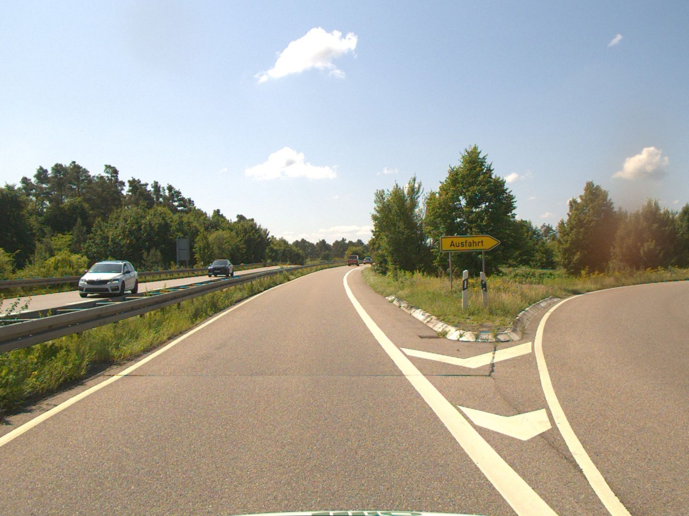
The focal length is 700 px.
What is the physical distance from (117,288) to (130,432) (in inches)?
979

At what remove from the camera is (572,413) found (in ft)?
23.8

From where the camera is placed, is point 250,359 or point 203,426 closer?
point 203,426

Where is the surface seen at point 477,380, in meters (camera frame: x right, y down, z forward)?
(1.72, 1.52, 9.09)

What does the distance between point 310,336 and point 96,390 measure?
20.6ft

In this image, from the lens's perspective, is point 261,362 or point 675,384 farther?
point 261,362

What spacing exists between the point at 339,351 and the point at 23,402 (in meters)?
5.91

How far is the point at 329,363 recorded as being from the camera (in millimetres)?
10566

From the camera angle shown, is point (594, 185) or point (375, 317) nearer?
point (375, 317)

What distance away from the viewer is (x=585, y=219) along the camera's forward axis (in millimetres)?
67289

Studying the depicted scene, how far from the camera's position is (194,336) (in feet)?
47.4

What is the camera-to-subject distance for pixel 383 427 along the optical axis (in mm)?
6586

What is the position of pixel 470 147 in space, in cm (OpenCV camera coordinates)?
(643, -538, 3548)

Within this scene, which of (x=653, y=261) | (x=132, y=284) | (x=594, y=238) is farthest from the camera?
(x=594, y=238)

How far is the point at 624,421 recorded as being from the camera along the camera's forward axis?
693 centimetres

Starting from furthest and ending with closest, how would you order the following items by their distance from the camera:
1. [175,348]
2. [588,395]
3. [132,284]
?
1. [132,284]
2. [175,348]
3. [588,395]

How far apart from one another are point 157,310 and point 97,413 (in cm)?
790

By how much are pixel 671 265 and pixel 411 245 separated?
809 inches

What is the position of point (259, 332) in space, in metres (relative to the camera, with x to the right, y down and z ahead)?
(-1.87, 1.55, 15.23)

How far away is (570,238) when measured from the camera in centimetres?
6710

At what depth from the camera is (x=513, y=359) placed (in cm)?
1100

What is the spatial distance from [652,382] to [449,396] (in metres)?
2.94

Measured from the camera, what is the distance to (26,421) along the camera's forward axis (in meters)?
6.73
